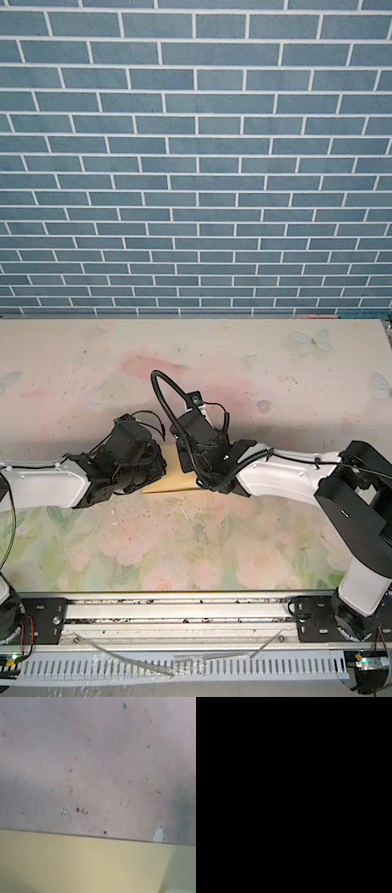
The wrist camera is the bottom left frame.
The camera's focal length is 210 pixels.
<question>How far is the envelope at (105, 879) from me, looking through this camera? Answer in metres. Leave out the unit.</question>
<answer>0.106</answer>
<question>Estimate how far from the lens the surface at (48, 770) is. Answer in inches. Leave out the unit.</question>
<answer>3.6</answer>
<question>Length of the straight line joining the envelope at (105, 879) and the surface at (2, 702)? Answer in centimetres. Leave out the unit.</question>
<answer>8.7</answer>
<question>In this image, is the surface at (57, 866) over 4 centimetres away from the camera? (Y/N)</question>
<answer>Y.</answer>
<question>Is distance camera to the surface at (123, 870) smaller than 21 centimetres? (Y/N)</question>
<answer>Y.</answer>
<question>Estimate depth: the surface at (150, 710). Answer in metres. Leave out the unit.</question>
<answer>0.141</answer>
